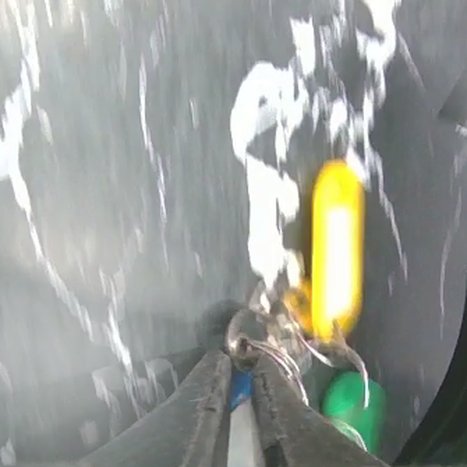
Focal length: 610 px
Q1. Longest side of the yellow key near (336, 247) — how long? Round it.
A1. Around 5 cm

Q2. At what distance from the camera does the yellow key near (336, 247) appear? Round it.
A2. Around 16 cm

